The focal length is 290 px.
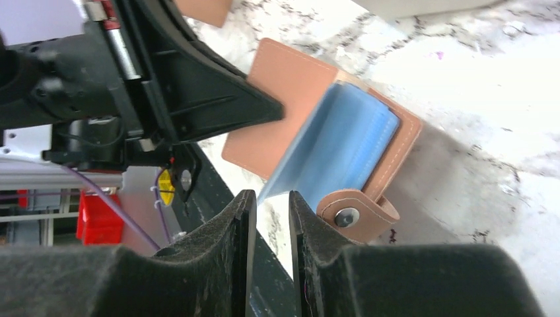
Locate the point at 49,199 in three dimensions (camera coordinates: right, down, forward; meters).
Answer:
(-1.744, 0.291, 2.124)

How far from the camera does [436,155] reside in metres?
0.15

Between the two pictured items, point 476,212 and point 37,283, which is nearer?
point 37,283

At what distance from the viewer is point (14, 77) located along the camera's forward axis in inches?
6.97

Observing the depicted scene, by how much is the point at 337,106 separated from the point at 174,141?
118mm

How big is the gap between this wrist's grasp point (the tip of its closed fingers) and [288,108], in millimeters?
79

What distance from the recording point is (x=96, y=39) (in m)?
0.16

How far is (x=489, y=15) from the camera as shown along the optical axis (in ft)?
0.45

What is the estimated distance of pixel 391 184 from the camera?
0.17 m

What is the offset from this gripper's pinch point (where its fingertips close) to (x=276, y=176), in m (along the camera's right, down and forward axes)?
(0.002, -0.010, 0.009)

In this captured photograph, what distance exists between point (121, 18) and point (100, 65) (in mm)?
36

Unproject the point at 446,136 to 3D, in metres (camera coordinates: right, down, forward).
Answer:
(0.088, -0.013, 0.151)

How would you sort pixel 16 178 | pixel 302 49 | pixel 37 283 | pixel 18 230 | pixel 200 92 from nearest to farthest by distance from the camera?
pixel 37 283
pixel 200 92
pixel 302 49
pixel 16 178
pixel 18 230

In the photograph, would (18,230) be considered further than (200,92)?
Yes

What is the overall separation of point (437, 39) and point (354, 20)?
0.207ft

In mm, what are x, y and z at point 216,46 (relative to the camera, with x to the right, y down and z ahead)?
(-81, -141, 355)

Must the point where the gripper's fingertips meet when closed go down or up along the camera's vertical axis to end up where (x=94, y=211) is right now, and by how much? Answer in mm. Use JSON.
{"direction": "down", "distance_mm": 101}

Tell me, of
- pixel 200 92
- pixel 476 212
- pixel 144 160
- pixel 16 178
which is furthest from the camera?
pixel 16 178

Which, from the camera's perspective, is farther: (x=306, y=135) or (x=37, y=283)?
(x=306, y=135)

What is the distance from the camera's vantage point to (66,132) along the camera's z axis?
0.34 metres

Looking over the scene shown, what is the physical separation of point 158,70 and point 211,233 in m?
0.13

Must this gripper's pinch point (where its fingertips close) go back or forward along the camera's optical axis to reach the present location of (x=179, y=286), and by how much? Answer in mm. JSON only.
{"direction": "back", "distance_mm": 101}

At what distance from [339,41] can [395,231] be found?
0.448 ft

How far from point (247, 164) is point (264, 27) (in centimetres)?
14.4

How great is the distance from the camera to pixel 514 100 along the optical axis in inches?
5.10

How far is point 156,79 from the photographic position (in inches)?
7.04

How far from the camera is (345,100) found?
0.15 metres
